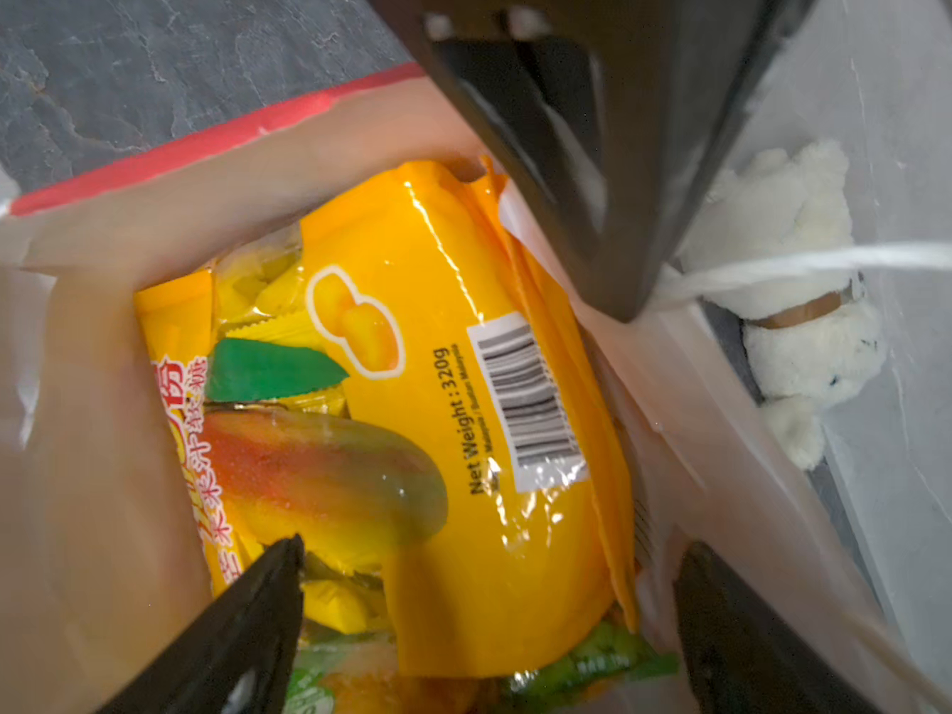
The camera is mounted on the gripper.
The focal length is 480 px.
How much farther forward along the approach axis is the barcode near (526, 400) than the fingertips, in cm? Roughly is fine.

4

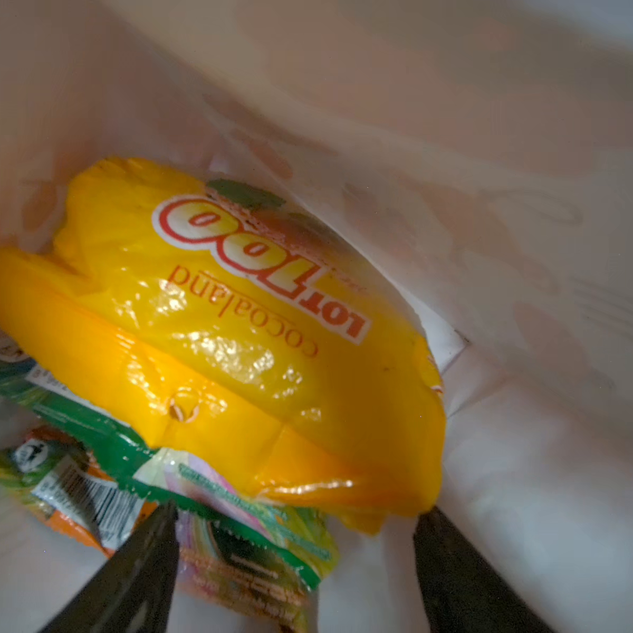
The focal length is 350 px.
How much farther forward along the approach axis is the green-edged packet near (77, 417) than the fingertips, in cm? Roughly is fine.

2

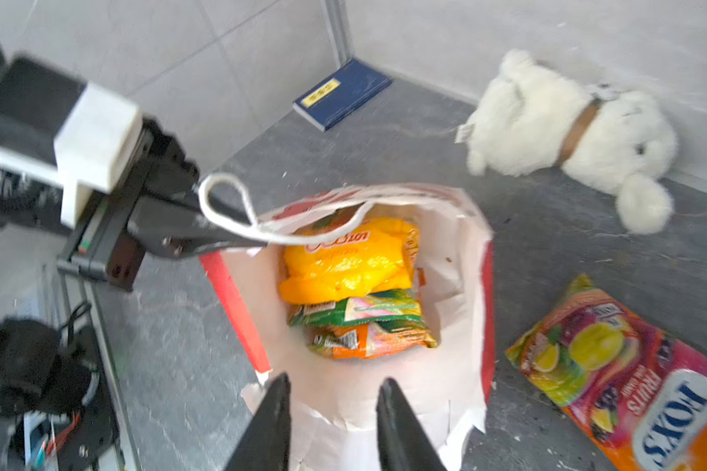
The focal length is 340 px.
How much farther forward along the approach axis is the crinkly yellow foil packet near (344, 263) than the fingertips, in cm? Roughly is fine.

20

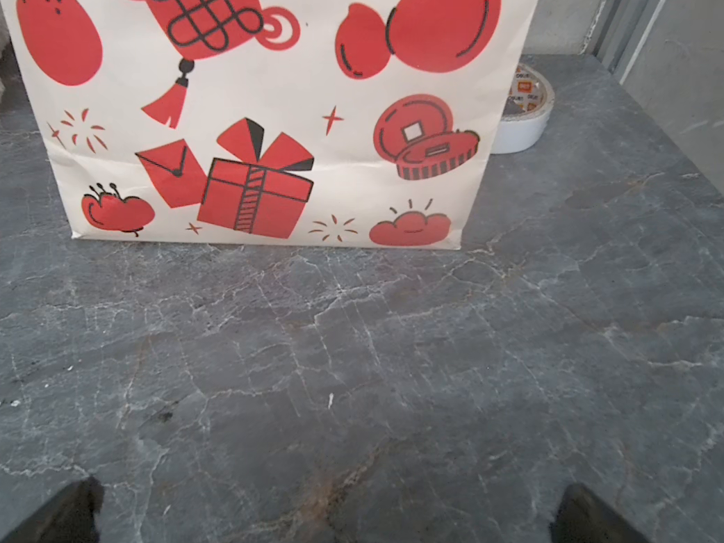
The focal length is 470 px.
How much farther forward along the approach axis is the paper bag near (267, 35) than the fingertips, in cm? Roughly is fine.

12

